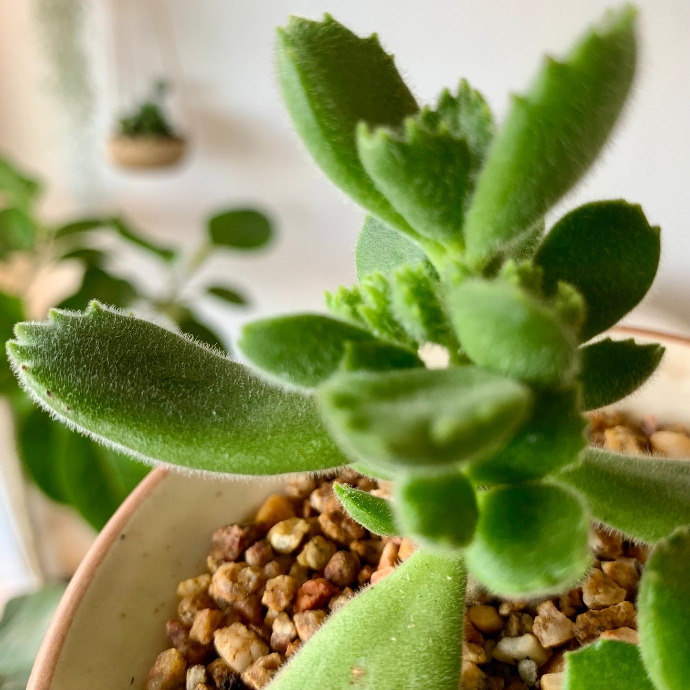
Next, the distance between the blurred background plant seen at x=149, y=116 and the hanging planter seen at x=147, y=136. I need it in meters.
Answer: 0.072
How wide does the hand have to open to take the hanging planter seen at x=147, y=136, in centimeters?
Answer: 11.9
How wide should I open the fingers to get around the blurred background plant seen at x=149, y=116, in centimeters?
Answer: 10.2
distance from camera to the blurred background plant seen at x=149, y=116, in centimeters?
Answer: 160.4
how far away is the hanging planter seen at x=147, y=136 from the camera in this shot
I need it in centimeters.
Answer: 155.0
